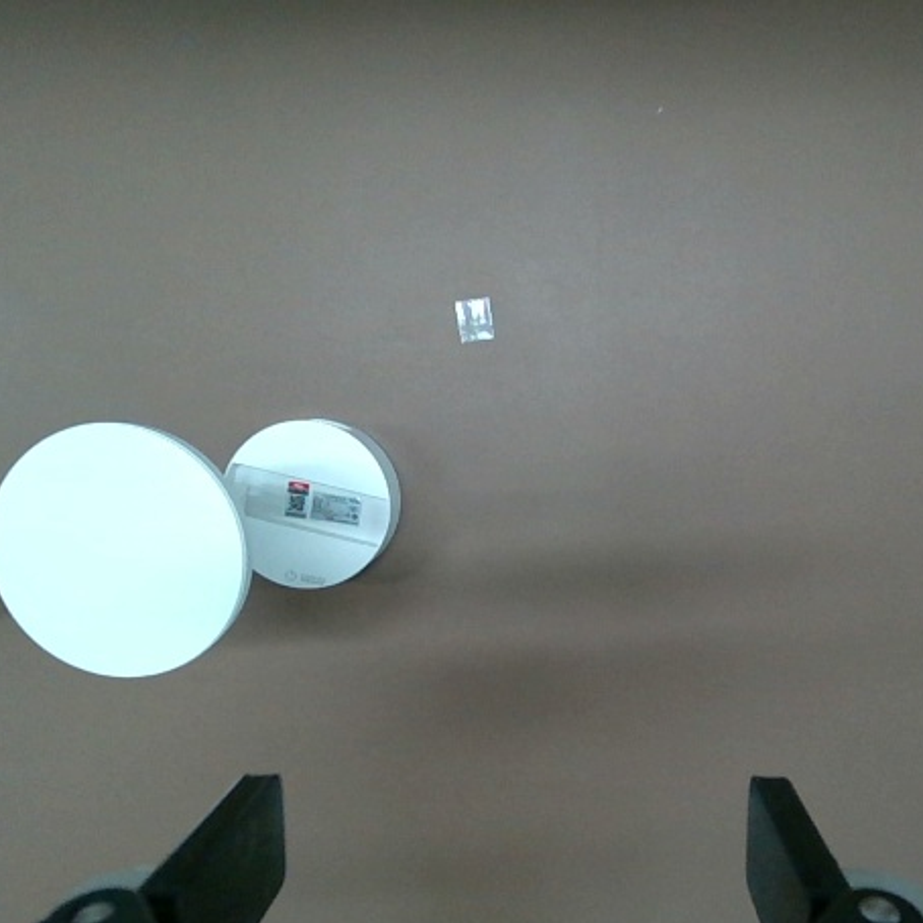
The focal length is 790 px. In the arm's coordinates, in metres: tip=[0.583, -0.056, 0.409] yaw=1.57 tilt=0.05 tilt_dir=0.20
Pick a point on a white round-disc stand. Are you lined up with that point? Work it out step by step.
White round-disc stand: pixel (118, 549)
Spot straight below the gripper: (548, 505)
Error right in the image ≈ -0.190 m
Error up in the image ≈ 0.016 m, after correcting for the viewing angle (in raw pixels, the point is below the landing spot)
Image right, in the arm's axes = (cos(yaw), sin(yaw)) = (cos(1.57), sin(1.57)) = (0.001, 1.000)
Image up, in the arm's axes = (-sin(yaw), cos(yaw)) = (-1.000, 0.001)
Move = error right × image right + error up × image up = -0.190 × (0.001, 1.000) + 0.016 × (-1.000, 0.001) = (-0.016, -0.190) m
Goal = tip + move = (0.583, -0.056) + (-0.016, -0.190) = (0.567, -0.246) m
Length of the move = √((-0.016)² + (-0.190)²) = 0.191 m
Lined up (within 0.02 m)? 0.191 ≥ 0.02, so no
